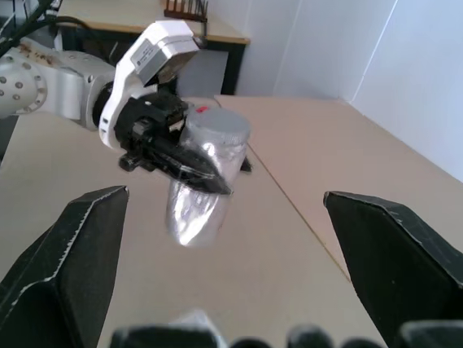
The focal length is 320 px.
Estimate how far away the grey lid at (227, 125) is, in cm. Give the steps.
True size ≈ 4.8 cm
Edge pixels: (186, 122), (250, 128)
Size in the image = √((250 − 186)² + (128 − 122)²) = 64 px
Depth = focal length × true size / size in the image = 320 × 4.8 / 64 = 24.0 cm
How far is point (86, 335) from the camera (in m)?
0.067
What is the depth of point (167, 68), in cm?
23.9
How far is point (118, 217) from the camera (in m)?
0.093
